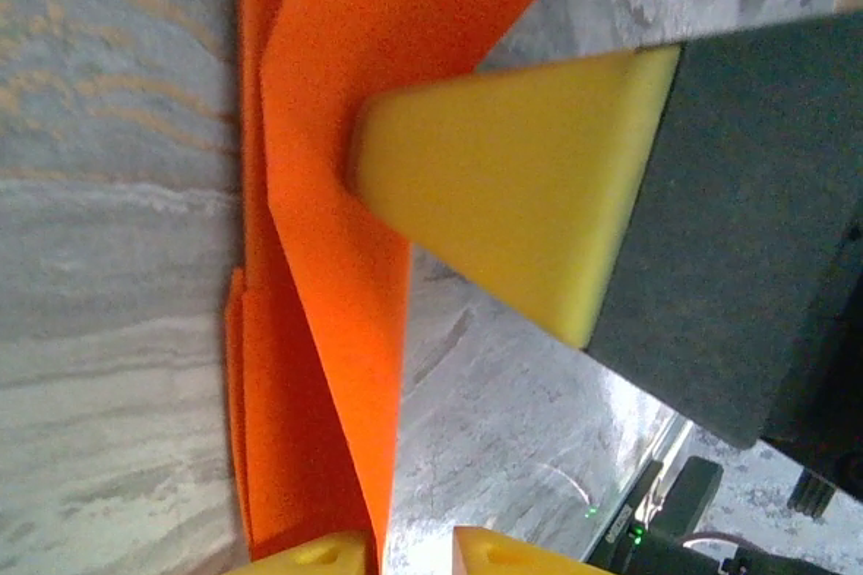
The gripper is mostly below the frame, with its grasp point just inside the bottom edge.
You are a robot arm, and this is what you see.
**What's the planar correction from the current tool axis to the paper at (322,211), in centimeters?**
Left by 1.3 cm, then up by 5.3 cm

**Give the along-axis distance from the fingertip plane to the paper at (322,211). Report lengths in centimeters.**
1.5 cm

